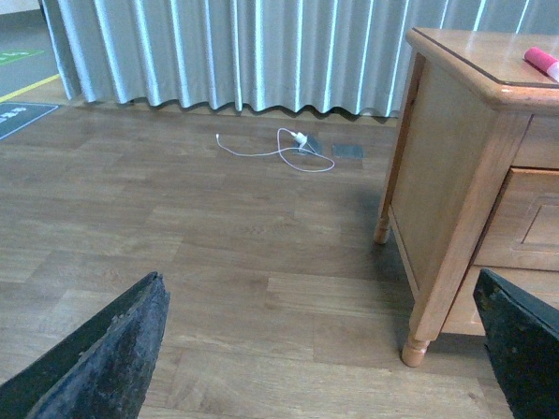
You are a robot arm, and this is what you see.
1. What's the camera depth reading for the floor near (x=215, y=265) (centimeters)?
about 90.5 centimetres
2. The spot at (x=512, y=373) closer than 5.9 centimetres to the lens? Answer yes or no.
no
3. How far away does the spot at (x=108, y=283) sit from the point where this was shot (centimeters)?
about 84.4 centimetres
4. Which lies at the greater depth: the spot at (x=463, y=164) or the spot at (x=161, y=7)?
the spot at (x=161, y=7)
